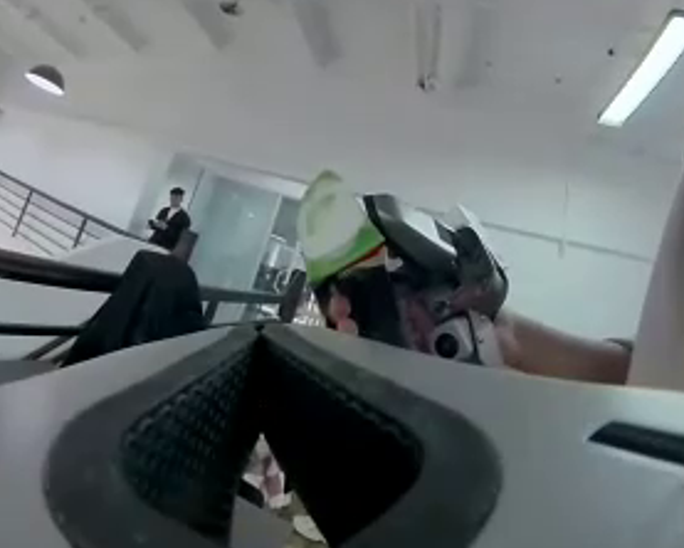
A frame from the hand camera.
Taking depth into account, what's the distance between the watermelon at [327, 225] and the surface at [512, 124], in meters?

Looks like 3.939 meters.

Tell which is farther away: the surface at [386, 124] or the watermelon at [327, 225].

Probably the surface at [386, 124].

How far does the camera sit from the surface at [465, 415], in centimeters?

It's 7.8 centimeters away.

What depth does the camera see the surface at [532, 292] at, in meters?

Close to 3.512 meters.

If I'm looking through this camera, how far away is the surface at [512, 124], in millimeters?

About 3497 millimeters.

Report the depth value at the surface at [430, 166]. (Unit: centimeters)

Close to 365.0 centimeters.

